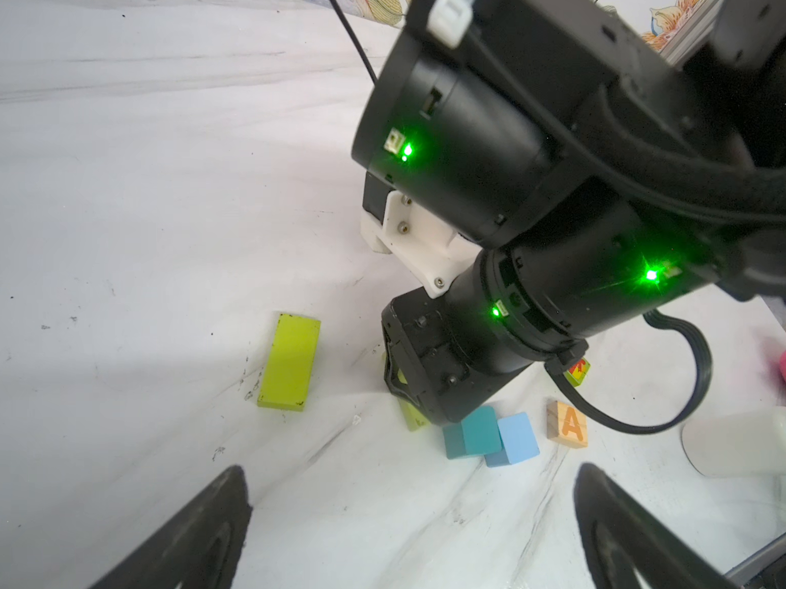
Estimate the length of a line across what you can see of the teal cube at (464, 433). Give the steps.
Actual size: about 4.0 cm
Opposite edges: (444, 438), (498, 427)
Size in pixels = sqrt((498 - 444)^2 + (438 - 427)^2) = 55 px
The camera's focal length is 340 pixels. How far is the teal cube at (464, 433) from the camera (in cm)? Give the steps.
Distance = focal length * actual size / size in pixels = 340 * 4.0 / 55 = 24.7 cm
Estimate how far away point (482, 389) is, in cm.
17.9
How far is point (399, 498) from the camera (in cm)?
23.6
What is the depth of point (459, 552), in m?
0.23
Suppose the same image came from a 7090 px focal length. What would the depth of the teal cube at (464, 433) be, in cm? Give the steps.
Distance = focal length * actual size / size in pixels = 7090 * 4.0 / 55 = 515.6 cm
